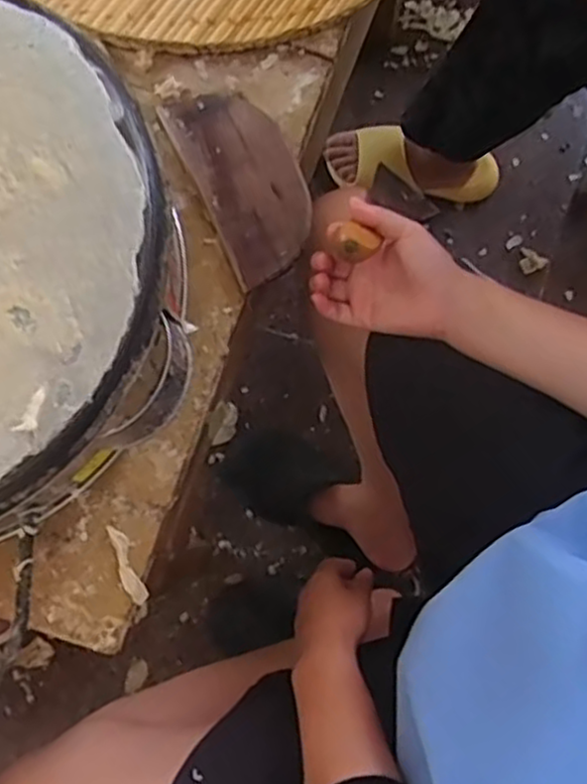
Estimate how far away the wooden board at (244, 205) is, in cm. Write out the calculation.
Opposite edges: (189, 97), (276, 276)
Actual size ≈ 15.7 cm
Size in the image = √((276 - 189)² + (276 - 97)²) = 199 px
Focal length ≈ 740 px
Depth = focal length × actual size / size in the image = 740 × 15.7 / 199 = 58.4 cm
